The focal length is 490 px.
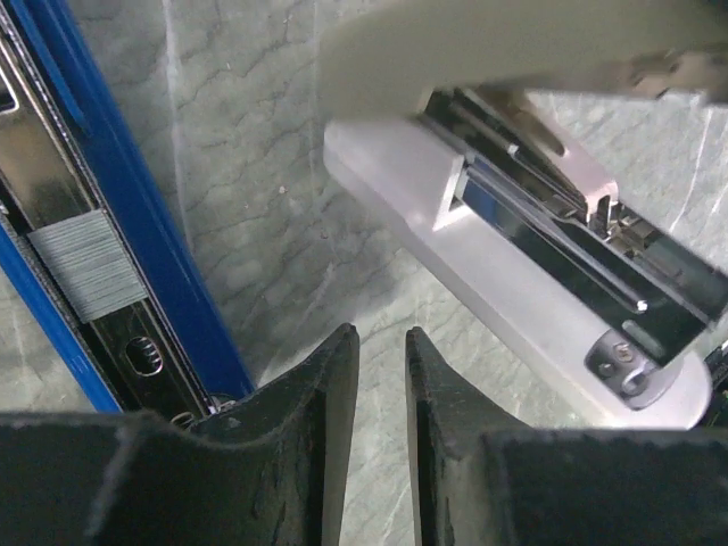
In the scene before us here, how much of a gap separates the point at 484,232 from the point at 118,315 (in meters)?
0.074

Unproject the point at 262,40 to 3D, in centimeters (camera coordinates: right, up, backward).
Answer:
(-2.4, 5.6, -12.1)

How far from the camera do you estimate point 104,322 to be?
0.098 m

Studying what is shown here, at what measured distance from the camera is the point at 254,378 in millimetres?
151

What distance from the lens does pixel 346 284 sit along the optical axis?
6.11 inches

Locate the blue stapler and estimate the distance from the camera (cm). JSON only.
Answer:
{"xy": [164, 262], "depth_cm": 12.2}

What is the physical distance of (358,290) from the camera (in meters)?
0.158

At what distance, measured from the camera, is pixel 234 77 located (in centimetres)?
12.1

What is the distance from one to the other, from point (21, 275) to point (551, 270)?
9.7 cm

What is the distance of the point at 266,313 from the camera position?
0.478 feet

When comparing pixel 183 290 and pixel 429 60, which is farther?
pixel 183 290

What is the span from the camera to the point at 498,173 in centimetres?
9.6

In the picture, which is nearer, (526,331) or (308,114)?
(526,331)

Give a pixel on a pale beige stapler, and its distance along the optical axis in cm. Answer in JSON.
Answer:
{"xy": [511, 273], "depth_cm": 9.6}

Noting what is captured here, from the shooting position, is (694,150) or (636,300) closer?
(636,300)

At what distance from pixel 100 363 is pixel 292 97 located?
77 mm

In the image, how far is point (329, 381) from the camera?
98 mm

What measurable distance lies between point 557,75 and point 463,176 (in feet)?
0.099

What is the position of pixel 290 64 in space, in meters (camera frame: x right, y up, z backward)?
(-0.018, 0.053, -0.126)
